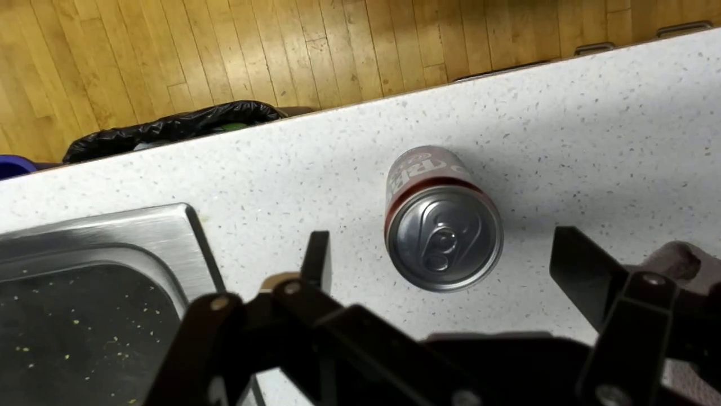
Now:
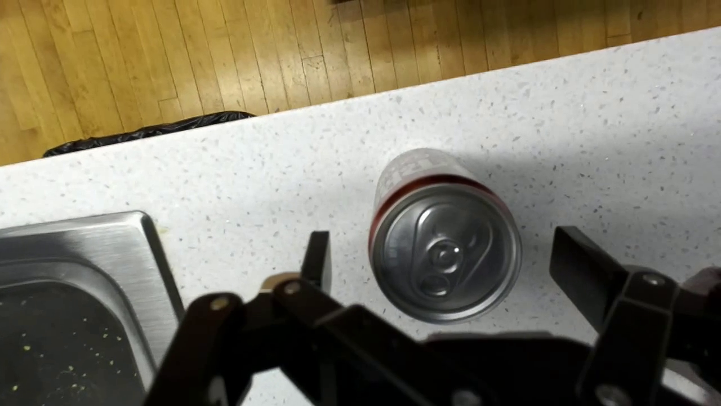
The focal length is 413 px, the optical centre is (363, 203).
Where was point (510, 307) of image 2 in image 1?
[501, 278]
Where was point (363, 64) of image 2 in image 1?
[366, 45]
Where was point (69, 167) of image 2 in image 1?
[122, 167]
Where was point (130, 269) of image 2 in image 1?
[177, 253]
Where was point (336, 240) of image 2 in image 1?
[352, 225]
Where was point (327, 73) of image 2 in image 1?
[331, 55]
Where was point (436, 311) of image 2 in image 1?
[439, 282]
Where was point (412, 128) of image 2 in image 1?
[417, 128]
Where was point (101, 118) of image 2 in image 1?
[113, 104]
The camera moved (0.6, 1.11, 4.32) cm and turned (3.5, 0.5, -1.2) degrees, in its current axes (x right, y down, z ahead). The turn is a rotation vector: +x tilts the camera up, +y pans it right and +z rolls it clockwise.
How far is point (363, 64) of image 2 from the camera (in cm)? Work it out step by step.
In image 1: (366, 45)
Lens distortion: small
With the camera's turn undone = (366, 45) rotated by (-3.5, -0.5, 1.2) degrees = (365, 73)
Parallax in y = 73 - 64 = 9 px, too small to triangulate
Depth ~ 103.0 cm
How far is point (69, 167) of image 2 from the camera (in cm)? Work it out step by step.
In image 1: (122, 167)
Lens distortion: small
With the camera's turn undone = (122, 167) rotated by (-3.5, -0.5, 1.2) degrees = (119, 187)
Parallax in x = 119 - 69 = 50 px
Pixels from centre = 119 - 363 = -244 px
Depth = (focal length * move right - pixels from centre * move ahead) / parallax = (413 * 0.6 - (-244) * 4.32) / 50 = (247.8 - (-1054.08)) / 50 = 1301.88 / 50 = 26.0 cm
